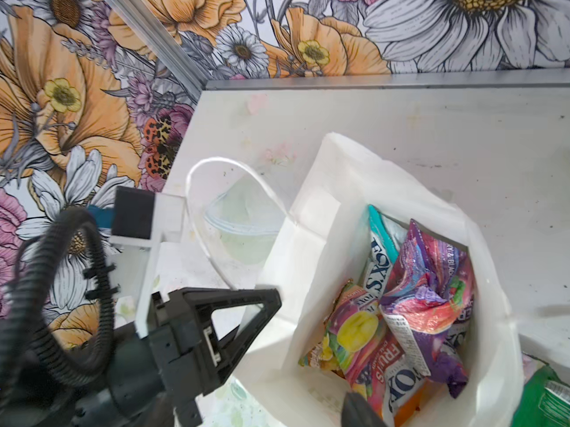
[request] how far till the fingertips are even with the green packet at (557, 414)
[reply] roughly 131 mm
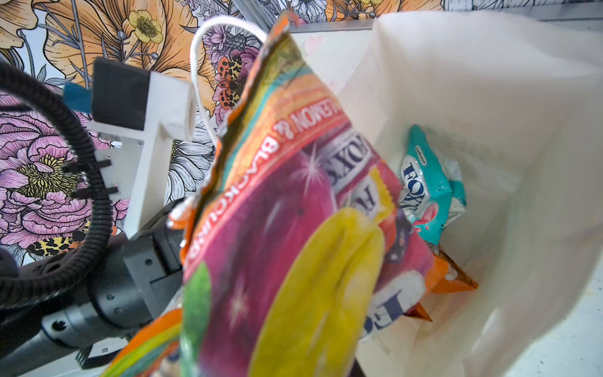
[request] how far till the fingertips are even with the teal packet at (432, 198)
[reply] roughly 132 mm
